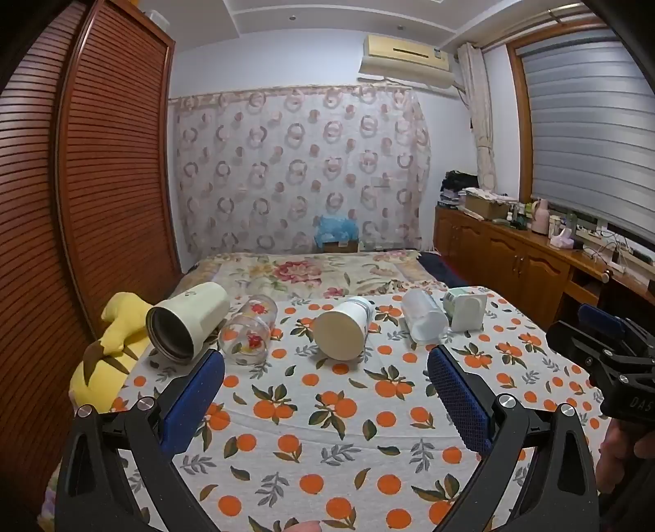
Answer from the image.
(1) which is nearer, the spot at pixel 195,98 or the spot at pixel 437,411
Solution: The spot at pixel 437,411 is nearer the lens.
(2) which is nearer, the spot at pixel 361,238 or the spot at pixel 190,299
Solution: The spot at pixel 190,299 is nearer the lens.
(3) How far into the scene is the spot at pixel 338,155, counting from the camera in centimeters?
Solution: Looks like 199 cm.
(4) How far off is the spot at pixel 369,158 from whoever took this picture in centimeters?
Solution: It's roughly 201 cm from the lens.
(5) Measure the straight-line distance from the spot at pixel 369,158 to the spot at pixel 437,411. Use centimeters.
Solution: Estimated: 216 cm.
